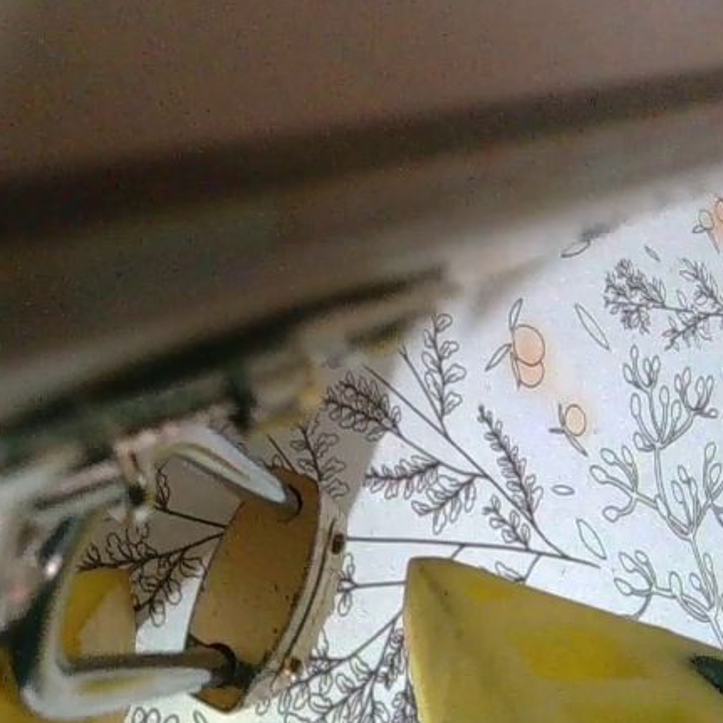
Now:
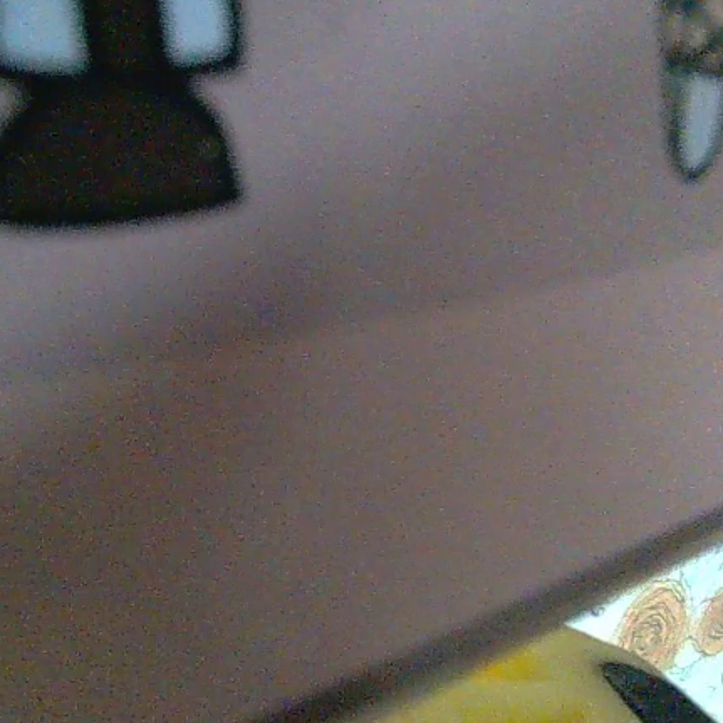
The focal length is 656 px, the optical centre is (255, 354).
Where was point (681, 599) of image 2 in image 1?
out of view
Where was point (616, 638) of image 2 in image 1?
out of view
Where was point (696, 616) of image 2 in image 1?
out of view
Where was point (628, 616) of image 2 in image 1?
out of view
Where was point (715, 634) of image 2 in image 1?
out of view
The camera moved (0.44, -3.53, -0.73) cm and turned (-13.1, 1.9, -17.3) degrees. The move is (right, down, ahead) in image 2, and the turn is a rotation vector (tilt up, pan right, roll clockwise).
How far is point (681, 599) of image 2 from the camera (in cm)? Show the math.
In image 1: out of view, so can't triangulate
Depth by eye: about 20.3 cm
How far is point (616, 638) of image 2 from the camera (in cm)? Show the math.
In image 1: out of view, so can't triangulate
Depth by eye: about 18.9 cm
